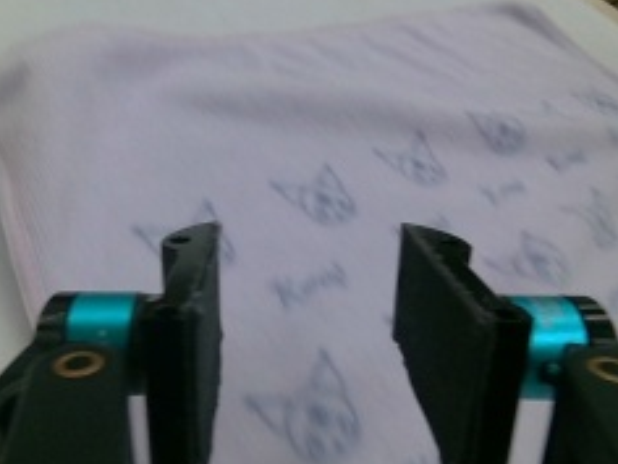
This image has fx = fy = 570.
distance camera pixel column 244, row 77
24cm.
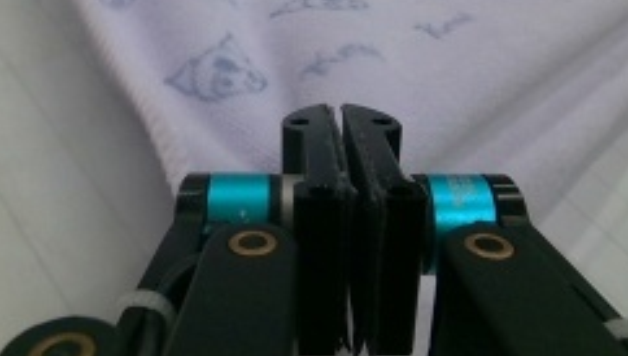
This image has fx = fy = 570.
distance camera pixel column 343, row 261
8cm.
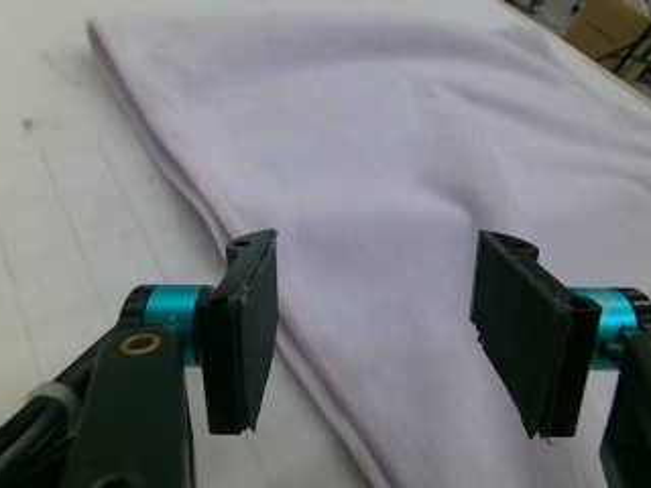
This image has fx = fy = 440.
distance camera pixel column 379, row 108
24cm.
